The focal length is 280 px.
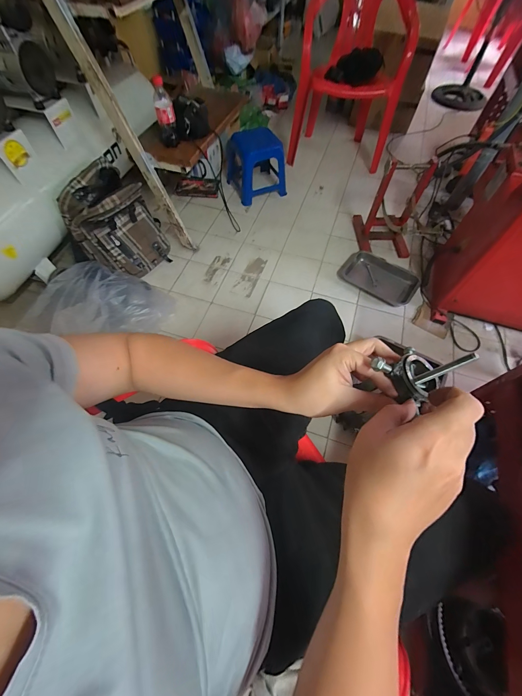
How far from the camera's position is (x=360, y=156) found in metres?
1.736

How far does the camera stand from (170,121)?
962mm

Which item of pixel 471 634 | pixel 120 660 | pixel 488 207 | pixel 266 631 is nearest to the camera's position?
pixel 120 660

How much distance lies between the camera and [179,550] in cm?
24.6

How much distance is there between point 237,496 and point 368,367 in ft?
0.672

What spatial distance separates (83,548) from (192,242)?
4.330 feet

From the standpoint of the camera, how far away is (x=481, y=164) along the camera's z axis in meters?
1.226

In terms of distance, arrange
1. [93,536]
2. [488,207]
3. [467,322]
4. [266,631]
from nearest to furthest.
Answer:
[93,536], [266,631], [488,207], [467,322]

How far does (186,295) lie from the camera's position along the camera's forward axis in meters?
1.220

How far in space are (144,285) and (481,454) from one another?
1223 mm

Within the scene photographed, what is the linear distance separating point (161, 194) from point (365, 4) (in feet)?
4.487

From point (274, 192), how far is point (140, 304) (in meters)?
0.986

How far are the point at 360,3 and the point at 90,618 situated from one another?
86.87 inches

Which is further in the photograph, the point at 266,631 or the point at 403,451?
the point at 266,631

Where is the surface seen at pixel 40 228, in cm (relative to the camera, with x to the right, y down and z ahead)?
(-75.4, -41.0, 96.7)

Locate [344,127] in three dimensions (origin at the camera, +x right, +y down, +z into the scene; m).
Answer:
(0.543, -1.436, 1.838)

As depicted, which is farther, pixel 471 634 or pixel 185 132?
pixel 185 132

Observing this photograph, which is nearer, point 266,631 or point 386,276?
point 266,631

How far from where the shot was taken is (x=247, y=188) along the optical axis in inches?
57.78

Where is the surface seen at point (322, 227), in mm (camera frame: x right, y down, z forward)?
(306, -598, 1407)

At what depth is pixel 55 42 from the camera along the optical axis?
876mm

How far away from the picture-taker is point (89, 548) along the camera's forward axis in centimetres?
17.2

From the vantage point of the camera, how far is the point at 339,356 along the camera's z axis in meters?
0.283
